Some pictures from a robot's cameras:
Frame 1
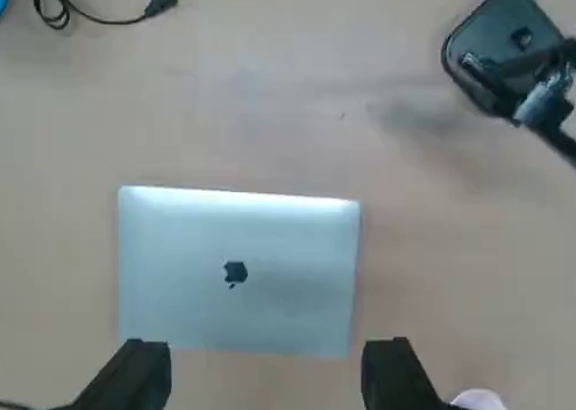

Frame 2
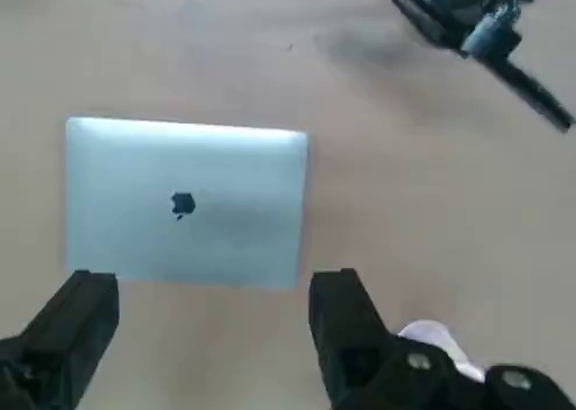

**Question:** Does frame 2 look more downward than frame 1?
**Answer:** yes

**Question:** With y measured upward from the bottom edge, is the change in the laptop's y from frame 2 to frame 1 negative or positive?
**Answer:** negative

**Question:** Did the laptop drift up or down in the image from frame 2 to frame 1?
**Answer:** down

